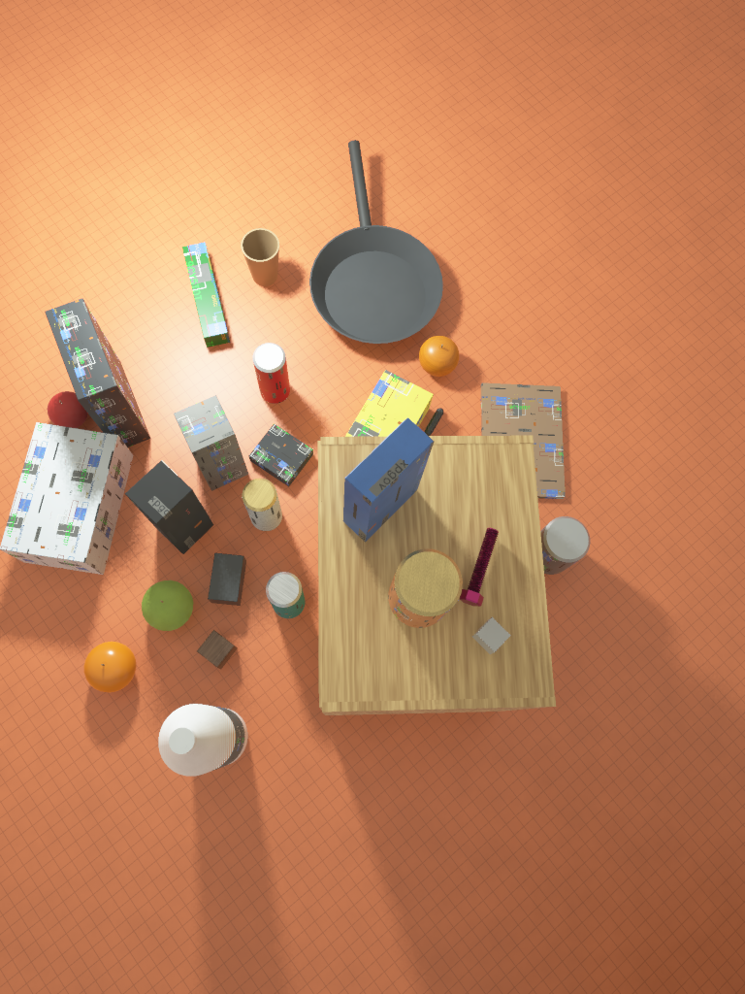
**I want to know how far the can at x=262, y=504 is from the camera. In inches, please.**
46.7in.

**What distance is there between point x=594, y=452 and the can at x=262, y=504 (inches)?**
23.5in.

**From the camera's point of view, is the box at x=171, y=507 or point x=340, y=243 farther away?**
Point x=340, y=243.

